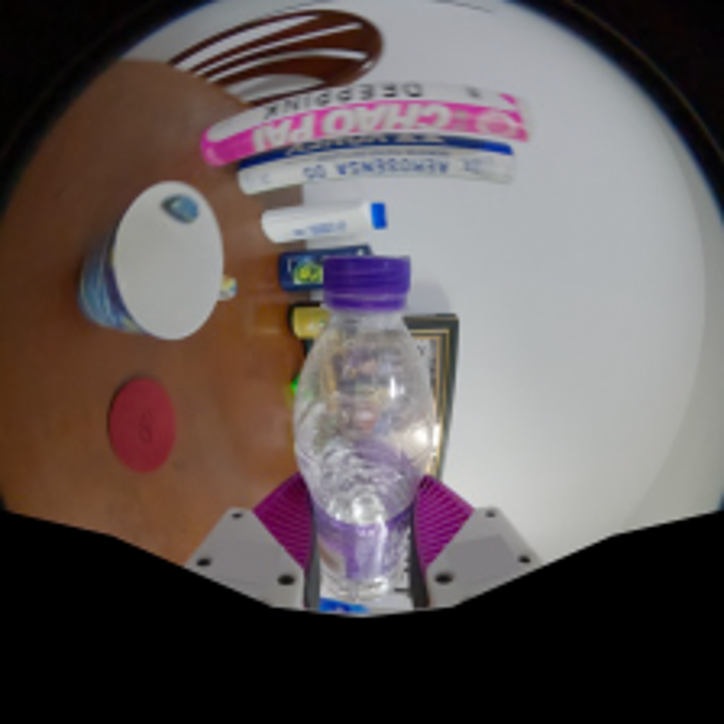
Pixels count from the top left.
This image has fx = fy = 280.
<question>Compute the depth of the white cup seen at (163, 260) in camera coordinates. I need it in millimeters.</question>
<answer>~134 millimeters</answer>
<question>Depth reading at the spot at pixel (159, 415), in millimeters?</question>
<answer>~221 millimeters</answer>
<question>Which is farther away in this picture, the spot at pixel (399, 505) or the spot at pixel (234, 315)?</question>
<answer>The spot at pixel (234, 315)</answer>
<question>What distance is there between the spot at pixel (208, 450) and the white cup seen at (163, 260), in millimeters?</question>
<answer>~247 millimeters</answer>
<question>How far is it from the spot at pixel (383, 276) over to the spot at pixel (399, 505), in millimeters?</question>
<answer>~87 millimeters</answer>
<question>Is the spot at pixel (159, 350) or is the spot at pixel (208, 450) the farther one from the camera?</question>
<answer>The spot at pixel (208, 450)</answer>
